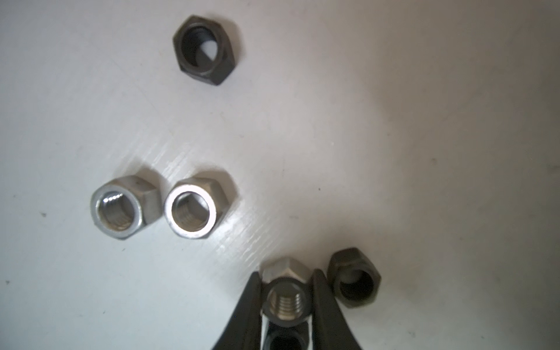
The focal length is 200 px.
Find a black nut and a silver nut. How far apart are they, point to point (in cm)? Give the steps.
Black nut: pixel (199, 29), depth ≈ 7.7 cm
Silver nut: pixel (137, 208), depth ≈ 8.4 cm
Offset across the image ≈ 7.3 cm
Depth offset = 8.4 - 7.7 = 0.7 cm
Total distance = √(offset across the image² + depth offset²) = √(7.3² + 0.7²) = 7.3 cm
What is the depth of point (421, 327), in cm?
10.0
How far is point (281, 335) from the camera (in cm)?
8.9
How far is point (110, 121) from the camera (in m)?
0.09
